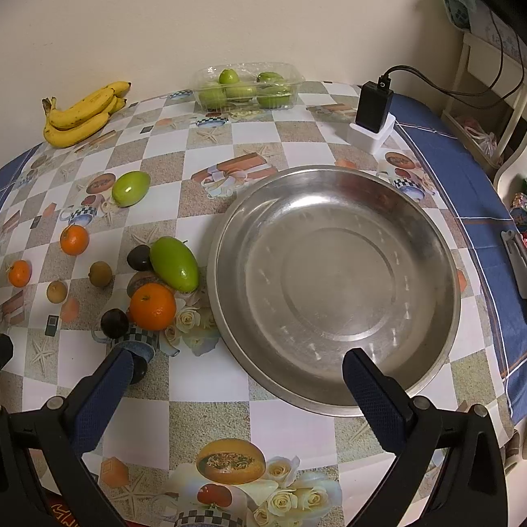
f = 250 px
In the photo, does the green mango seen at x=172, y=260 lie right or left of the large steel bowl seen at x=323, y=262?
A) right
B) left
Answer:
B)
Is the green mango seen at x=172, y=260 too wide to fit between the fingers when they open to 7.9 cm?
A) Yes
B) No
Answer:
B)
